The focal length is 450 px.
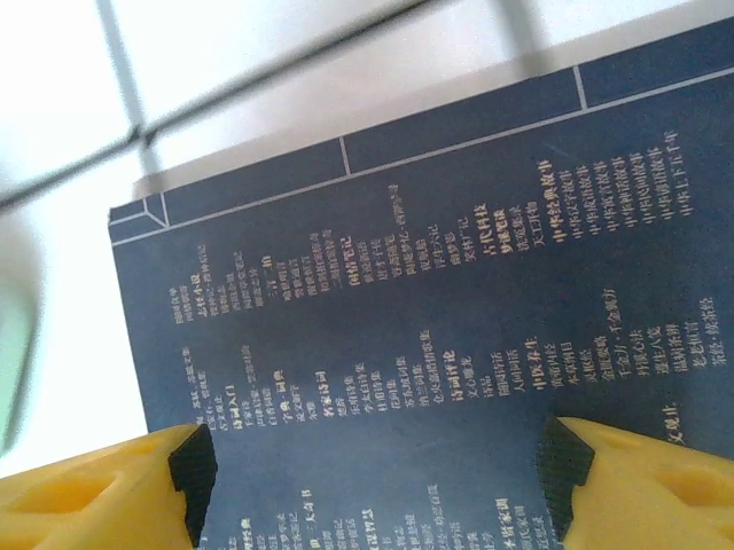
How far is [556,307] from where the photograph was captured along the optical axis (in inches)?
3.75

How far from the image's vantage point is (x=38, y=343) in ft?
0.44

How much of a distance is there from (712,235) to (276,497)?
11.4cm

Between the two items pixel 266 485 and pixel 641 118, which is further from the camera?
pixel 266 485

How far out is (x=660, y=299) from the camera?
9.0cm

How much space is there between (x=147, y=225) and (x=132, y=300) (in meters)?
0.02

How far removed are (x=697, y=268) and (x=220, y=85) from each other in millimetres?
117

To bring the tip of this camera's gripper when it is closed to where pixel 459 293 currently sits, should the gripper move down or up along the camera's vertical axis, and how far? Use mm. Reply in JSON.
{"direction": "up", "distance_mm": 31}

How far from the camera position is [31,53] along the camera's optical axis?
0.432 feet

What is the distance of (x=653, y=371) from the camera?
91 mm

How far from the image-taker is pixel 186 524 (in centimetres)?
8.1

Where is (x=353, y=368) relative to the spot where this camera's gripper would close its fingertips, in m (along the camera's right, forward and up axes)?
(-0.005, 0.014, 0.014)

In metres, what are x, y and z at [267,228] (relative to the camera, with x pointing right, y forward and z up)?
(-0.024, 0.111, 0.013)

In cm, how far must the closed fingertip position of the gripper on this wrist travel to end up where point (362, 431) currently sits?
1.5

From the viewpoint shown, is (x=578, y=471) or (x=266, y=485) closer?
(x=578, y=471)

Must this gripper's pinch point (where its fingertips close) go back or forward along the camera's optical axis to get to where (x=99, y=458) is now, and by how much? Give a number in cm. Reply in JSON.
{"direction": "back", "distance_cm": 1.9}

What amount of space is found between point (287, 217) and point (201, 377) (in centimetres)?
4.8

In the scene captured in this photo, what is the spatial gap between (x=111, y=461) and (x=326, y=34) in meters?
0.10

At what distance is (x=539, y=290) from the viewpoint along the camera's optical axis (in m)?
0.10

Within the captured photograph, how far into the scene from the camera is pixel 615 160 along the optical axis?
0.299 ft

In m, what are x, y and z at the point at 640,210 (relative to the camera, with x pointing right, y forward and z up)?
(0.055, 0.090, 0.014)

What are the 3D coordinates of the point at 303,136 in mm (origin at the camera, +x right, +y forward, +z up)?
(-15, 110, 35)

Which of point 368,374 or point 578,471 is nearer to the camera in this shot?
point 578,471

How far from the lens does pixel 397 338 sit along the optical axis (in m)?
0.10

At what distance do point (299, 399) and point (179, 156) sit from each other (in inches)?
2.80
